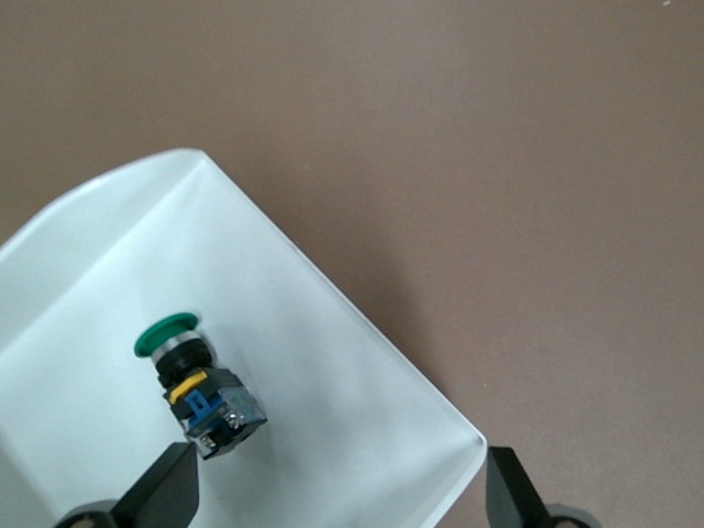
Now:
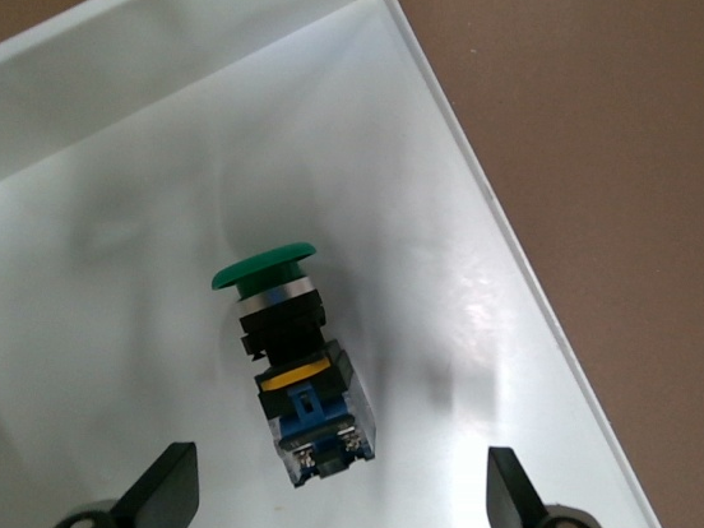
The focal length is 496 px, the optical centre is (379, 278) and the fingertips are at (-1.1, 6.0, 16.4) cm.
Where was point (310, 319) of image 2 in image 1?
[194, 354]
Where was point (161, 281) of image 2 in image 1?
[116, 368]
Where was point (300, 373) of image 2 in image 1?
[186, 384]
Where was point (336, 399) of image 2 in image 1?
[214, 395]
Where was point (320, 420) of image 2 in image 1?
[208, 411]
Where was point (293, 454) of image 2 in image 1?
[200, 439]
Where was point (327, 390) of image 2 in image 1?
[208, 392]
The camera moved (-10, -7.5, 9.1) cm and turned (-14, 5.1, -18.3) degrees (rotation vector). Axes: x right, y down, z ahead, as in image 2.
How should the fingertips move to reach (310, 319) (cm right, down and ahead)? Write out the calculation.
Same point in image 1: (194, 354)
Lens distortion: small
Corrected for the turn = (194, 354) rotated by (14, -5.1, 18.3) degrees = (145, 162)
Shift in x = 145 − 310 = -165 px
Pixels from centre = 145 − 379 = -234 px
Depth = (focal length × move right − pixels from centre × move ahead) ÷ shift = (496 × (-10) − (-234) × 9.1) ÷ (-165) = (-4960 − (-2129.4)) ÷ (-165) = -2830.6 ÷ (-165) = 17.2 cm
Right of the camera = (x − centre x) × depth ÷ focal length = (310 − 379) × 17.2 ÷ 496 = -2.4 cm
Down from the camera = (y − centre y) × depth ÷ focal length = (319 − 278) × 17.2 ÷ 496 = 1.4 cm
From the fingertips = (right, down, depth) − fingertips = (-2.4, 1.4, 17.2) − (-1.1, 6.0, 16.4) = (-1.3, -4.6, 0.8) cm
Would closing now pinch that exact spot? no
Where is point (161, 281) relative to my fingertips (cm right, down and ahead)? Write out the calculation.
Same point in image 1: (116, 368)
Lens distortion: small
Corrected for the turn = (116, 368) rotated by (14, -5.1, 18.3) degrees = (59, 150)
Shift in y = 150 − 281 = -131 px
Pixels from centre = 150 − 278 = -128 px
Depth = (focal length × move down − pixels from centre × move ahead) ÷ shift = (496 × (-7.5) − (-128) × 9.1) ÷ (-131) = (-3720 − (-1164.8)) ÷ (-131) = -2555.2 ÷ (-131) = 19.5 cm
Right of the camera = (x − centre x) × depth ÷ focal length = (161 − 379) × 19.5 ÷ 496 = -8.6 cm
Down from the camera = (y − centre y) × depth ÷ focal length = (281 − 278) × 19.5 ÷ 496 = 0.1 cm
From the fingertips = (right, down, depth) − fingertips = (-8.6, 0.1, 19.5) − (-1.1, 6.0, 16.4) = (-7.5, -5.9, 3.1) cm
Would closing now pinch that exact spot? no
